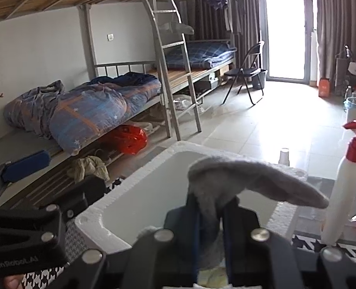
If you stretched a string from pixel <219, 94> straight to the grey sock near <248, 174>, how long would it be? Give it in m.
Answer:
About 3.227 m.
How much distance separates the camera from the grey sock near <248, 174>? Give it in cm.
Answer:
About 9.4 cm.
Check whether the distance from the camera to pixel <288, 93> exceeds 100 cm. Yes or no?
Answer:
Yes.
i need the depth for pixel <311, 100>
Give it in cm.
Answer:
About 266.8 cm.
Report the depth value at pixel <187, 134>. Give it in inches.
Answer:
About 90.7 in.
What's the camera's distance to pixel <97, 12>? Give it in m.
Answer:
About 2.277 m.
